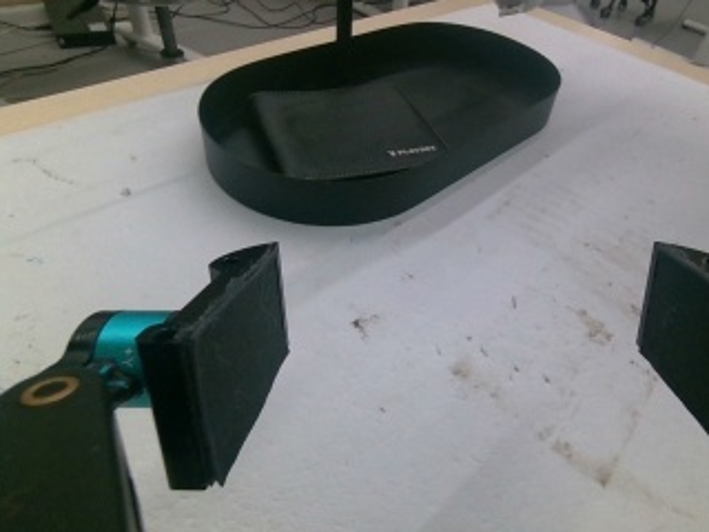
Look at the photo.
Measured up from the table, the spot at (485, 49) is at 1.1 inches.
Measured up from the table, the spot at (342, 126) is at 0.7 inches.
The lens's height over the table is 6.8 inches.
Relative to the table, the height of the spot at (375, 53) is 0.9 inches.
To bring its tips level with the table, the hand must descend 3.6 inches.
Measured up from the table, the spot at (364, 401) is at 0.0 inches.
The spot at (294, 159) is 0.7 inches above the table.
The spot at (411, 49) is 0.8 inches above the table.
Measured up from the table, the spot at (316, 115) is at 0.7 inches.
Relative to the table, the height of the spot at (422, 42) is 1.0 inches.
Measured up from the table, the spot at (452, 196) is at 0.0 inches.
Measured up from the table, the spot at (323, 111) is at 0.7 inches.
